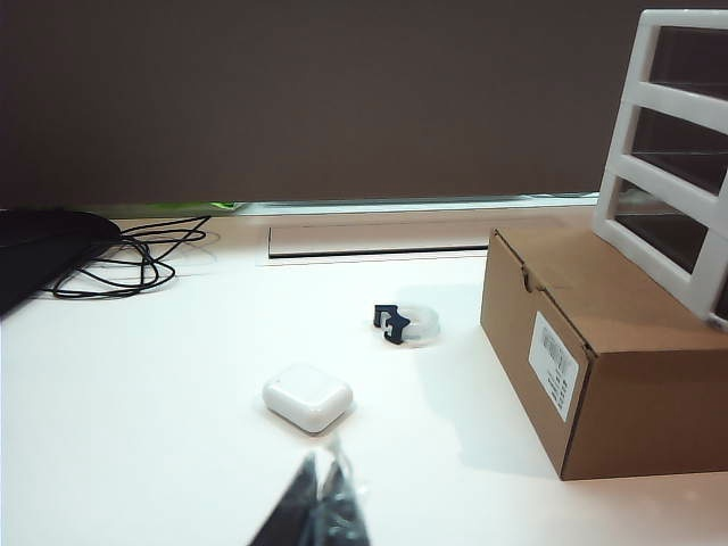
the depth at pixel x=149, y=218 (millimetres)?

I'd estimate 662 mm.

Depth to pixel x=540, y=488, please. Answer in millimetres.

About 299 mm.

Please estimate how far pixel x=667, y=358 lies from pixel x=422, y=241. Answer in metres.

About 0.367 m apart.

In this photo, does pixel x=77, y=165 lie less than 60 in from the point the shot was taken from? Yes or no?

yes

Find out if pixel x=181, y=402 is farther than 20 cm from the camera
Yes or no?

yes

